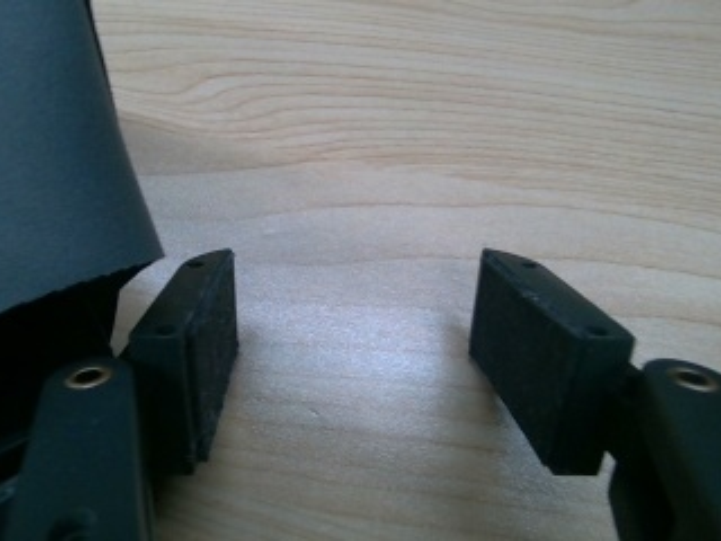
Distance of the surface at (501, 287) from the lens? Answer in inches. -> 3.4 inches, roughly.
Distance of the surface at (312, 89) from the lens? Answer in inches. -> 5.9 inches, roughly.
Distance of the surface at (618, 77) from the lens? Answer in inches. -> 6.4 inches, roughly.
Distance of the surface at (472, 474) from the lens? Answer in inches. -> 4.1 inches, roughly.
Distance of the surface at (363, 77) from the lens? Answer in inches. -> 6.0 inches, roughly.
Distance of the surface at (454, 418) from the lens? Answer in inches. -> 4.3 inches, roughly.
